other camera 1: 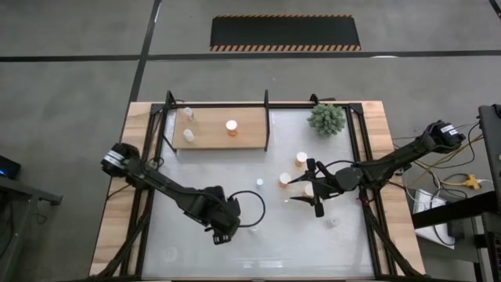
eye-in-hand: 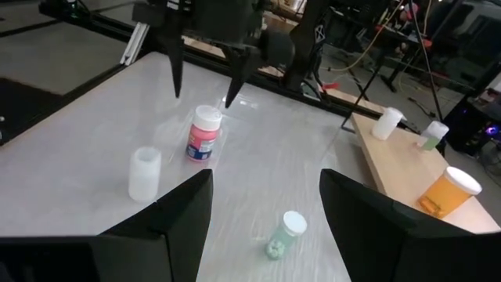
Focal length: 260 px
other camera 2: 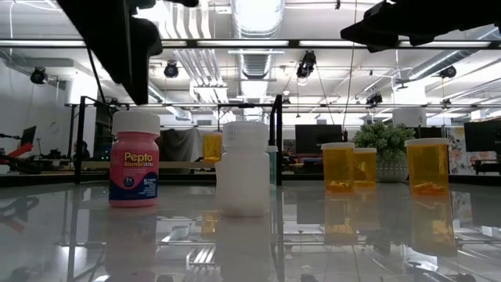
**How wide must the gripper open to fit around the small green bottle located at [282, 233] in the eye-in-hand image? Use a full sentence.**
The real-world width of the small green bottle located at [282, 233] in the eye-in-hand image is close to 0.9 in.

